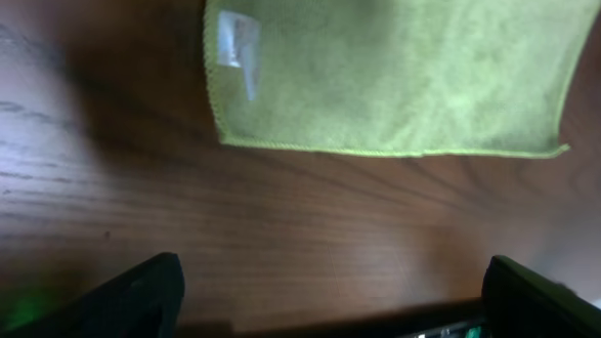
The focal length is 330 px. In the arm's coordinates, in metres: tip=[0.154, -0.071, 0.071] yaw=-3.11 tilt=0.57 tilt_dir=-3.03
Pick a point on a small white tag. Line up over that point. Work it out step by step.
Small white tag: at (240, 29)
Going straight down, the gripper lands at: (232, 163)
Gap right in the picture: about 0.010 m
Gap up in the picture: about 0.061 m
Picture right, in the arm's axes = (cos(yaw), sin(yaw)) = (cos(-3.11), sin(-3.11)) = (-1.000, -0.032)
Picture up, in the arm's axes = (-sin(yaw), cos(yaw)) = (0.032, -1.000)
Move = gap right * picture right + gap up * picture up = 0.010 * (-1.000, -0.032) + 0.061 * (0.032, -1.000) = (-0.008, -0.061) m
New position = tip + move = (0.154, -0.071) + (-0.008, -0.061) = (0.146, -0.132) m
Distance to move = sqrt((-0.008)^2 + (-0.061)^2) = 0.062 m
Lined up before moving (within 0.02 m)? 0.062 >= 0.02, so no
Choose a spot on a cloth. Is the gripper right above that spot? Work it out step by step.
Cloth: at (420, 57)
Going straight down, the gripper lands at: (232, 163)
Gap right in the picture: about 0.118 m
Gap up in the picture: about 0.042 m
Picture right, in the arm's axes = (cos(yaw), sin(yaw)) = (cos(-3.11), sin(-3.11)) = (-1.000, -0.032)
Picture up, in the arm's axes = (-sin(yaw), cos(yaw)) = (0.032, -1.000)
Move = gap right * picture right + gap up * picture up = 0.118 * (-1.000, -0.032) + 0.042 * (0.032, -1.000) = (-0.117, -0.046) m
New position = tip + move = (0.154, -0.071) + (-0.117, -0.046) = (0.037, -0.117) m
Distance to move = sqrt((-0.117)^2 + (-0.046)^2) = 0.126 m
Lined up (within 0.02 m)? 0.126 >= 0.02, so no
